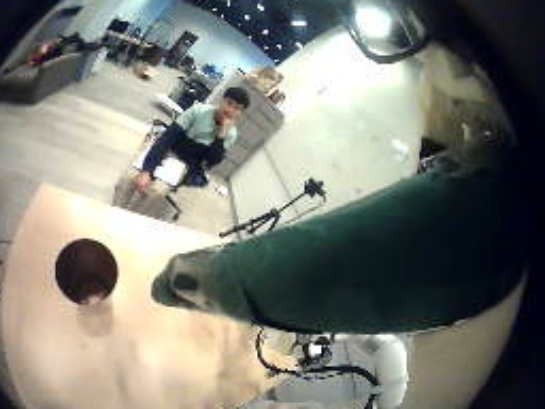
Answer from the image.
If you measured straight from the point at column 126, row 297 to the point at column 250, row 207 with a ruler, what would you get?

69.3 inches

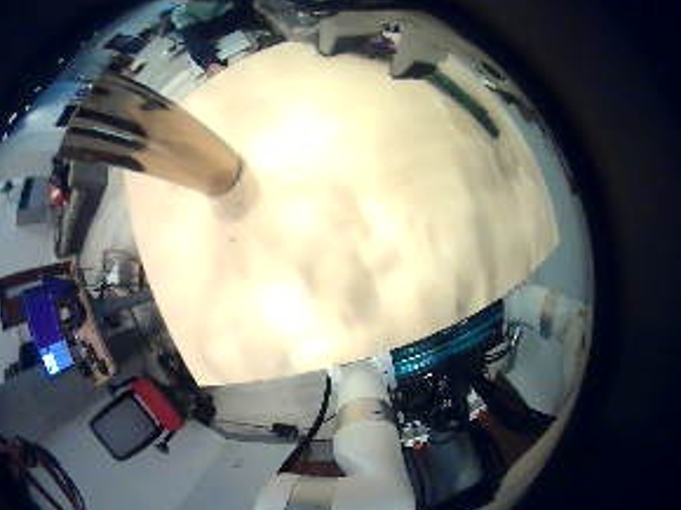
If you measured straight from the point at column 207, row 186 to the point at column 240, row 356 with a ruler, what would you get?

13.4 inches

